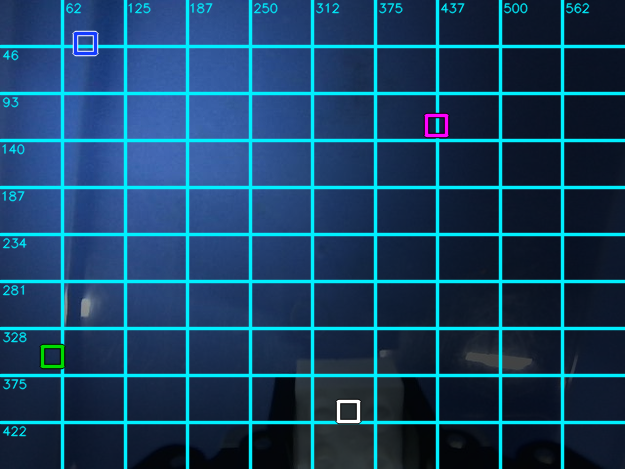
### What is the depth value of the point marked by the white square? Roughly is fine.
Around 5 inches.

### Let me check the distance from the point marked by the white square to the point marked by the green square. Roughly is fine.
Around 6 inches.

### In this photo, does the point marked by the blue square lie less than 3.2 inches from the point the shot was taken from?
No.

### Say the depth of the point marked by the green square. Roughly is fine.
Around 8 inches.

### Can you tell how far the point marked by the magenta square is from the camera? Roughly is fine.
Around 7 inches.

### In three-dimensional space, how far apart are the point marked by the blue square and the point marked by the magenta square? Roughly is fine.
Around 6 inches.

